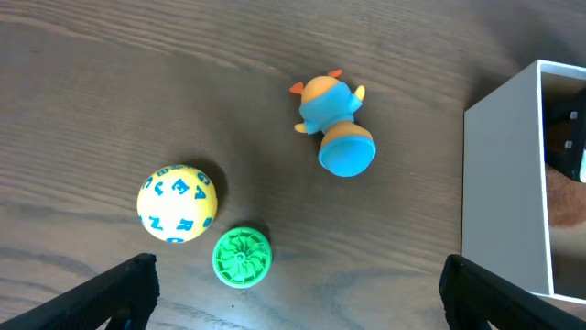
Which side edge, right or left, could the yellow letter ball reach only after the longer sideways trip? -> right
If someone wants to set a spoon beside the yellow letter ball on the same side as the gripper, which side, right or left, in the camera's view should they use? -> right
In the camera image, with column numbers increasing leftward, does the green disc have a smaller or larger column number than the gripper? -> larger
